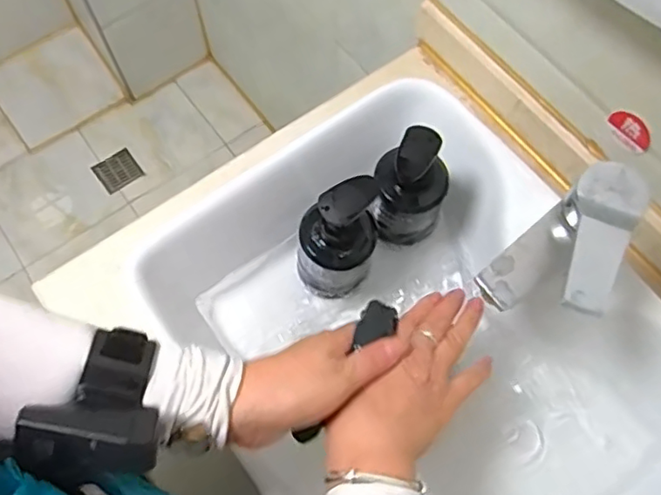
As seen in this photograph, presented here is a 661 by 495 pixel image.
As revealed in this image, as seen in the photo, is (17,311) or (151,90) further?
(151,90)

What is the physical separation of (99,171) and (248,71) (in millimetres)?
470

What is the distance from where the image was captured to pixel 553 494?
565 mm

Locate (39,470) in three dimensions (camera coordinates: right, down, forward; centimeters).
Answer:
(-14.5, 11.1, 29.4)

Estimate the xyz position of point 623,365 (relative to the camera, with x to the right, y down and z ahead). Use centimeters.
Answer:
(27.2, 10.9, 54.8)

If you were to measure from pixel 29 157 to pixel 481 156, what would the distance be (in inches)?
53.29

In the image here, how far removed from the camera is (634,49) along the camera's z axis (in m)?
0.549

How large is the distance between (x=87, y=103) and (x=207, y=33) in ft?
1.264

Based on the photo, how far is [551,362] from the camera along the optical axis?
1.908 feet

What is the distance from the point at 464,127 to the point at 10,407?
0.465m

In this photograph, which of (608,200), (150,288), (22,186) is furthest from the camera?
(22,186)

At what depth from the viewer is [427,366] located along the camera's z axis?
0.422 meters

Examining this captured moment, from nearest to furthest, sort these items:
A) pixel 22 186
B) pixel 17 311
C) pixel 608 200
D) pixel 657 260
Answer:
1. pixel 17 311
2. pixel 608 200
3. pixel 657 260
4. pixel 22 186

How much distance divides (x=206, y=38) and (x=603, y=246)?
1345mm

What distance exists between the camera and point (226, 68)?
1594 millimetres

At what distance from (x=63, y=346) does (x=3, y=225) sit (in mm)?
1363

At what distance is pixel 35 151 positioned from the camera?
1565mm

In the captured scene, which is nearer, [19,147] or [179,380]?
[179,380]

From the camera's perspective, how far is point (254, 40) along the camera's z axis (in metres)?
1.465

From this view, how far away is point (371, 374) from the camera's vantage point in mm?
400

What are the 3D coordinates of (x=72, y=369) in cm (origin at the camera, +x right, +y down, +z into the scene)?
(-14.3, 6.7, 32.8)

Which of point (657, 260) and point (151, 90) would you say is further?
point (151, 90)

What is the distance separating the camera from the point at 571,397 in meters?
0.568
